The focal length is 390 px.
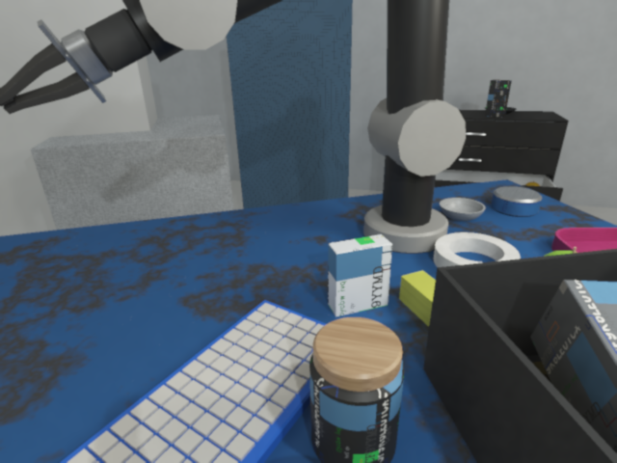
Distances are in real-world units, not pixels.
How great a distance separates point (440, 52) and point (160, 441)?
21.55 inches

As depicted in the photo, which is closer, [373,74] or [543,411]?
[543,411]

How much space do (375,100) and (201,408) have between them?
2.678 metres

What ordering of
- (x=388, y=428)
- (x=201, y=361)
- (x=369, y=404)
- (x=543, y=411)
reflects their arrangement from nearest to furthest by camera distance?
(x=543, y=411) < (x=369, y=404) < (x=388, y=428) < (x=201, y=361)

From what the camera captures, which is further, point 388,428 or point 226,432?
point 226,432

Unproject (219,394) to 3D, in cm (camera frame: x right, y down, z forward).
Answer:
(-8.2, 15.0, 35.9)

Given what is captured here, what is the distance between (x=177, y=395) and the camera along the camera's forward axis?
35.5 centimetres

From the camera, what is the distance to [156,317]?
48.7 cm

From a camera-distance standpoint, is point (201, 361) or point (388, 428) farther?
point (201, 361)

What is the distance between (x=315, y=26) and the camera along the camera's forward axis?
166.6 centimetres

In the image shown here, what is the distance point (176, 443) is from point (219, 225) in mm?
467

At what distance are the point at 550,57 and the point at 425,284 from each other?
2.543 m

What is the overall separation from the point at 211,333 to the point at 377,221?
1.078ft

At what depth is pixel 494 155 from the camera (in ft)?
6.584

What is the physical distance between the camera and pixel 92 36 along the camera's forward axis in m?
0.448

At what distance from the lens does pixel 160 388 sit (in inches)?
14.31

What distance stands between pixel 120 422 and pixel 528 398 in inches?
12.36

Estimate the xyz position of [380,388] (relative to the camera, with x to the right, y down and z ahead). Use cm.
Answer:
(4.9, 10.6, 26.5)

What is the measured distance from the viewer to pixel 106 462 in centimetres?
30.0

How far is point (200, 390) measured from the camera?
1.182 feet

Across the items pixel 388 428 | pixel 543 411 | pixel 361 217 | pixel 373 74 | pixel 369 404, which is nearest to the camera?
pixel 543 411

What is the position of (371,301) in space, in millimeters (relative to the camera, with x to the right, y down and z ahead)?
(79, 87, 487)

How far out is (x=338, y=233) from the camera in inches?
27.27
